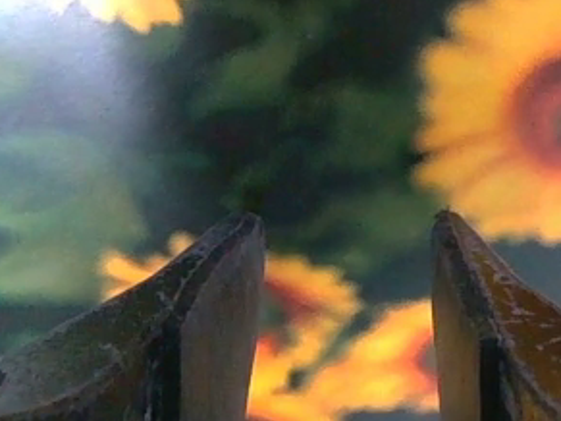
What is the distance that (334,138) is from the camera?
0.472ft

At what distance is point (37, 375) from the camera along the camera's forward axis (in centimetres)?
8.1

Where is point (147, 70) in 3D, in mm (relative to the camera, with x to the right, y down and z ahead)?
(-21, -23, 136)

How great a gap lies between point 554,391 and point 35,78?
3.83 inches

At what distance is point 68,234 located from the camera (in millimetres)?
155

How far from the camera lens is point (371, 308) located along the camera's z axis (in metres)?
0.17

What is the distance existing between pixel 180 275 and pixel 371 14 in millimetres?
51

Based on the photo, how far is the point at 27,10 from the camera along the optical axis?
0.13 metres

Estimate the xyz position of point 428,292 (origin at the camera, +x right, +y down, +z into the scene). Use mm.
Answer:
(30, 16, 165)

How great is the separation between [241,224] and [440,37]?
44 mm

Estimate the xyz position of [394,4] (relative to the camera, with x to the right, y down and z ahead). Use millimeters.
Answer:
(18, -33, 129)

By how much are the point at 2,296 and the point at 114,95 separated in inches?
1.91

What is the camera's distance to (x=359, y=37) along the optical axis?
0.13 meters

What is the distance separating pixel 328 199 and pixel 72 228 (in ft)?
0.15

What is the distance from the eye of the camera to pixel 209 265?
0.11 metres

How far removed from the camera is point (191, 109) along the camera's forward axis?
0.459 ft

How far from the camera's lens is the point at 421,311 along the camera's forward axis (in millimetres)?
168
